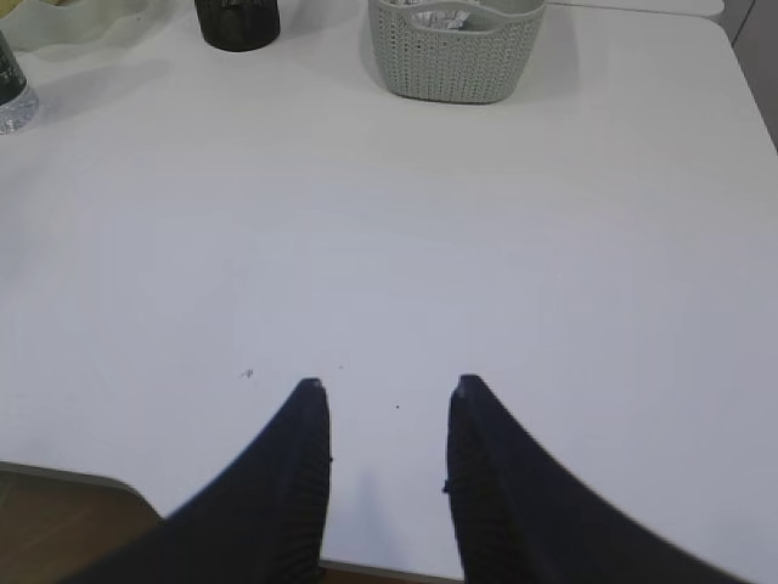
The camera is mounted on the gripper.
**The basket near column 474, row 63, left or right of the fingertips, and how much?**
Maybe 0.083 m to the right.

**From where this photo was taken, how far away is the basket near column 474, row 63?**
I'd say 0.503 m.

